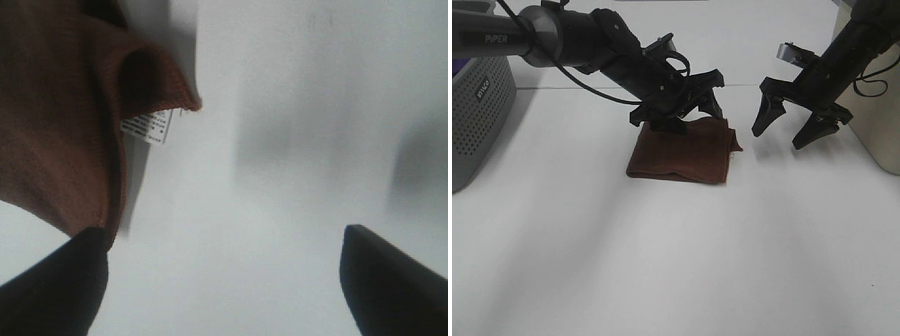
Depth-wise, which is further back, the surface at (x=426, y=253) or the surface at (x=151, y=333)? That would be the surface at (x=151, y=333).
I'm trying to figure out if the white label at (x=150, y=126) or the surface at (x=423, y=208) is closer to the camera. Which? Pretty sure it's the surface at (x=423, y=208).
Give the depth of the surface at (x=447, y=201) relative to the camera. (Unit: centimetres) The surface at (x=447, y=201) sits about 13.9 centimetres away.
